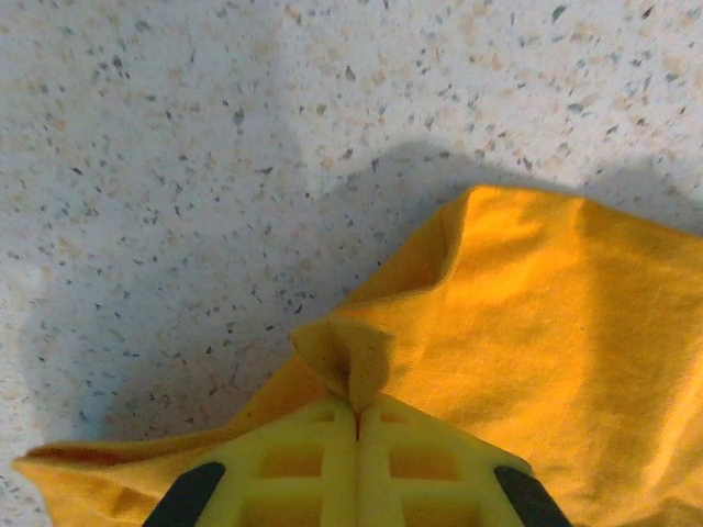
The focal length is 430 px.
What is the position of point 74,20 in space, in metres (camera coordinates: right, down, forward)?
(-0.077, -0.067, 0.118)

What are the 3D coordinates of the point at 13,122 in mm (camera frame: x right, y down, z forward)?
(-98, -41, 123)

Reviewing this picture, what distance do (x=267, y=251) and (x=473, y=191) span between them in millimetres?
62

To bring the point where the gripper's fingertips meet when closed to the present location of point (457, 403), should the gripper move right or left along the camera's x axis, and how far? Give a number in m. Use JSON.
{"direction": "right", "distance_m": 0.032}

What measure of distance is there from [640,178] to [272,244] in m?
0.11

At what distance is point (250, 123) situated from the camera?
0.12 m

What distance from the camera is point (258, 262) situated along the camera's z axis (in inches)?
5.07

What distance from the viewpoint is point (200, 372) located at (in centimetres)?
13.6

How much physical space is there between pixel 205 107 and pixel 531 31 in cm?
9.2

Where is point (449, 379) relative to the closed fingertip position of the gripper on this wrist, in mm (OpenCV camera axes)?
(29, 1, 38)

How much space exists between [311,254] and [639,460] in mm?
120

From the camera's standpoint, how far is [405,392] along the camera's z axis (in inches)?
5.17

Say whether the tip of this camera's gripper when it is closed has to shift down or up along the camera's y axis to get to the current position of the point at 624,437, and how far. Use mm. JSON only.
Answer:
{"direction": "down", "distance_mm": 20}

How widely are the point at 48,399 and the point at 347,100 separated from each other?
135 millimetres

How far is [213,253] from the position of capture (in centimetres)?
12.9

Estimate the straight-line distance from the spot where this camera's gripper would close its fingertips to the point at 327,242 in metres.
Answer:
0.05

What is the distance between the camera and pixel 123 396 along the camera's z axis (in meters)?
0.14

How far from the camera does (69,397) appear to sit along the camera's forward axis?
139mm

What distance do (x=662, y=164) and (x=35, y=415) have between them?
210 mm

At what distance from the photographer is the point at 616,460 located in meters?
0.13

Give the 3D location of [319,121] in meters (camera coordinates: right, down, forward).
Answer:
(-0.009, -0.040, 0.121)

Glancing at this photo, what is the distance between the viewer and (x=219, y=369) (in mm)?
135
